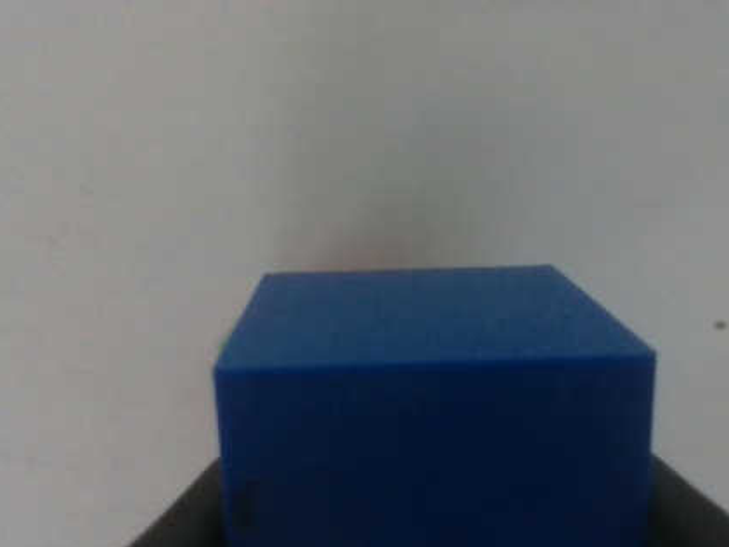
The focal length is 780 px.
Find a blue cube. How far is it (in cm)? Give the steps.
Pixel: (433, 392)
Edges: (222, 444), (648, 444)
Apparent size = 648 - 222 = 426 px
Real size ~ 5.8 cm
Depth = focal length * real size / apparent size = 780 * 5.8 / 426 = 10.6 cm
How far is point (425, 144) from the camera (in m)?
0.27
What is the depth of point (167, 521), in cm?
9.5
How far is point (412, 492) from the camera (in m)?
0.10
